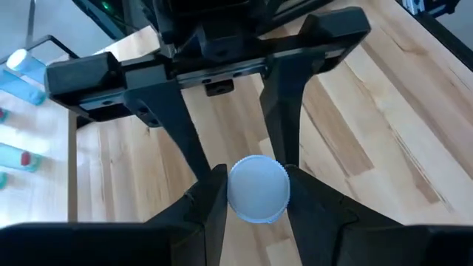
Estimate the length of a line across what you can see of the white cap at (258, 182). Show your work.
Real size ≈ 2.7 cm
Edges: (258, 155), (258, 223)
Size in pixels = 223 - 155 = 68 px
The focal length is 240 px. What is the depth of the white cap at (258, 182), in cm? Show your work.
Depth = focal length * real size / size in pixels = 240 * 2.7 / 68 = 9.5 cm
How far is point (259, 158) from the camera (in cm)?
9.9
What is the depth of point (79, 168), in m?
0.454
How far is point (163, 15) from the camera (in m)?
0.117
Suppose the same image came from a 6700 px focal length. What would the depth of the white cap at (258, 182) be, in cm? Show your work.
Depth = focal length * real size / size in pixels = 6700 * 2.7 / 68 = 266.0 cm
